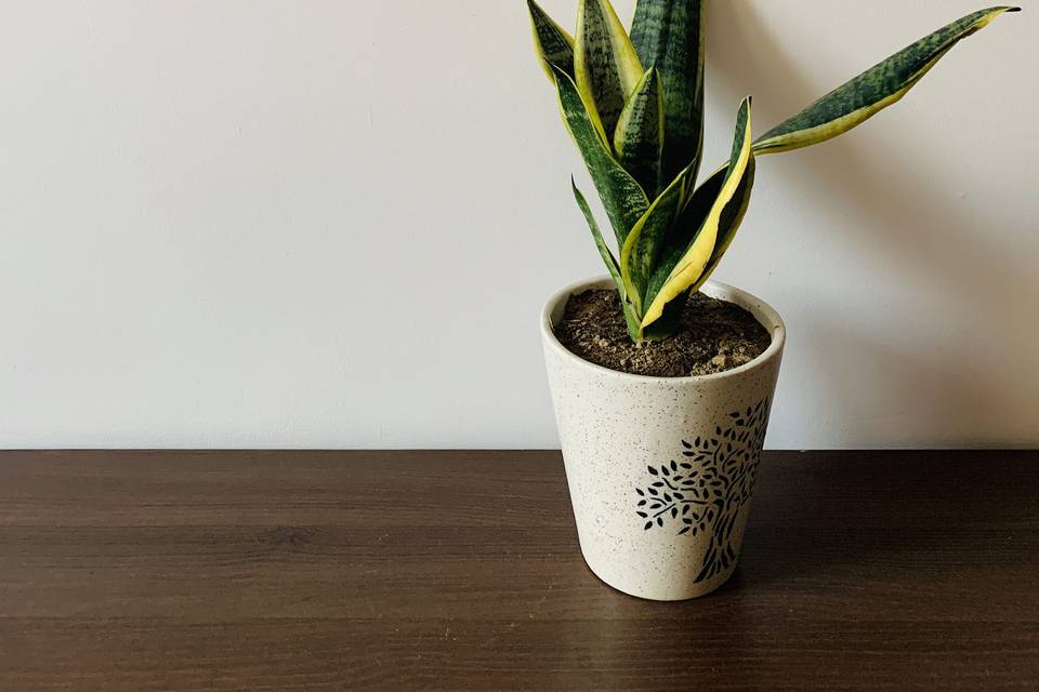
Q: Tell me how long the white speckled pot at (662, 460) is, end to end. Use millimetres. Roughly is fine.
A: Best guess, 155 mm.
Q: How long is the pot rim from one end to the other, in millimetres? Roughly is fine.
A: Somewhere around 121 mm.
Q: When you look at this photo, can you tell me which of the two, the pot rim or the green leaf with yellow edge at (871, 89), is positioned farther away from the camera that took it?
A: Looks like the pot rim.
